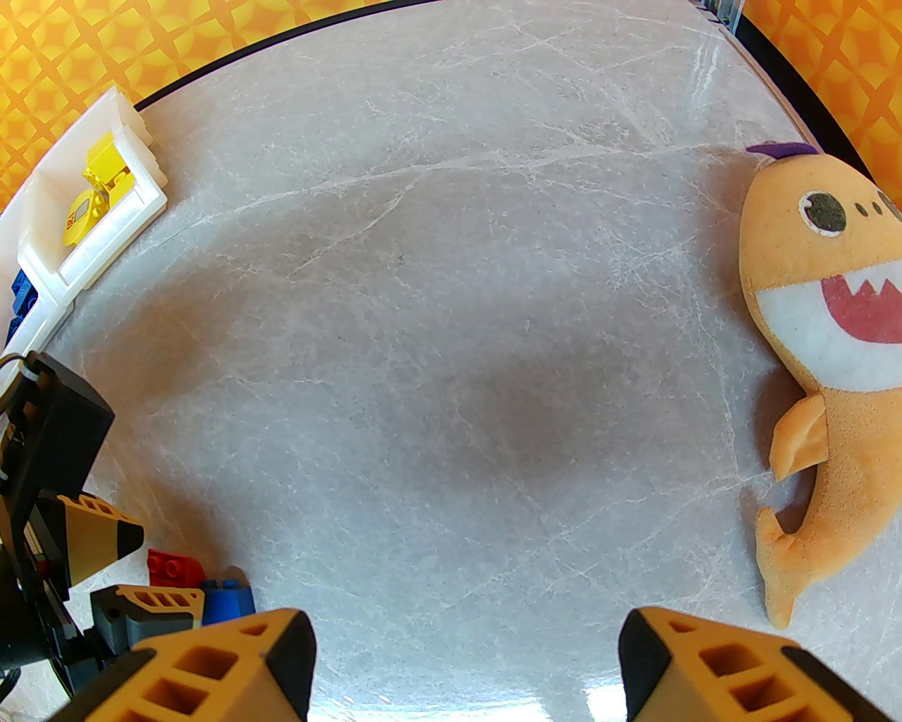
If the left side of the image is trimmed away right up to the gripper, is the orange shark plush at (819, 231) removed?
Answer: no
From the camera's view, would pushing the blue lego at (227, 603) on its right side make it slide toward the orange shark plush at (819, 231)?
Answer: no
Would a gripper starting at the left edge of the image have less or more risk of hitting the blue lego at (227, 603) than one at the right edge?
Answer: more
